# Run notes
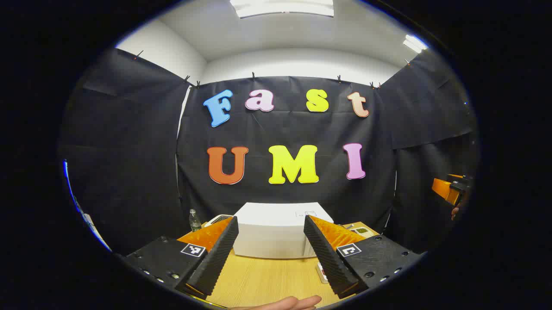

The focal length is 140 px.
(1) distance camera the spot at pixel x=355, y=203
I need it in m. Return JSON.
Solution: {"value_m": 0.805}
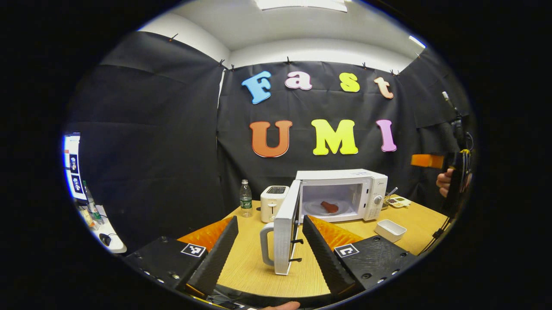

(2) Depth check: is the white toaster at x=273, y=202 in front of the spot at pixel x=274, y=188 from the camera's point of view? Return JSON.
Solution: {"value": true}
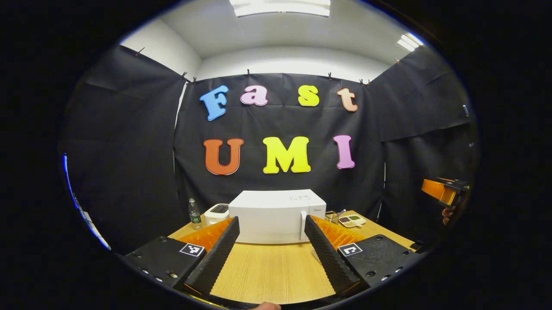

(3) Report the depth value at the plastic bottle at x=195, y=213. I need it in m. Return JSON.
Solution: {"value_m": 0.571}
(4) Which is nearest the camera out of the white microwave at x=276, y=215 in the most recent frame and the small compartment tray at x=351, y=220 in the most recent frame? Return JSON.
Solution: {"value": "white microwave"}
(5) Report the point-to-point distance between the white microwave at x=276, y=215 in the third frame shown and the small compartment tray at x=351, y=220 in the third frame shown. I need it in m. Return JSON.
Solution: {"value_m": 0.516}
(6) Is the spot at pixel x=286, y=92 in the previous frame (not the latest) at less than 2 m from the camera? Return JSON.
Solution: {"value": true}
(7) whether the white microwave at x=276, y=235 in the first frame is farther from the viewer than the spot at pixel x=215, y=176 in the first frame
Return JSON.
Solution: {"value": false}
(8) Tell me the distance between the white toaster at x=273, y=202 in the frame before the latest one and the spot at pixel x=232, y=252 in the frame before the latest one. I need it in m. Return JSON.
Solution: {"value_m": 0.282}
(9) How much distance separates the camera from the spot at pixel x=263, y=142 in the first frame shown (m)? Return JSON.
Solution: {"value_m": 0.945}
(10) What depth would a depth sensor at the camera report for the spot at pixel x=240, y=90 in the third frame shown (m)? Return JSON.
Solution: {"value_m": 1.016}
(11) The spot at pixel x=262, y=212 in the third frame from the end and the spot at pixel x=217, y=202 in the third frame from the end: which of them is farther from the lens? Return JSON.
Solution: {"value": "spot at pixel x=217, y=202 in the third frame from the end"}
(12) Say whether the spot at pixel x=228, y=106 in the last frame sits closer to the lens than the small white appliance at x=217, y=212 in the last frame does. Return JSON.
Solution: {"value": false}
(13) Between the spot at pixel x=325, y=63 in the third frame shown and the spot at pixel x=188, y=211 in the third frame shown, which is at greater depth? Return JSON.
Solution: {"value": "spot at pixel x=325, y=63 in the third frame shown"}
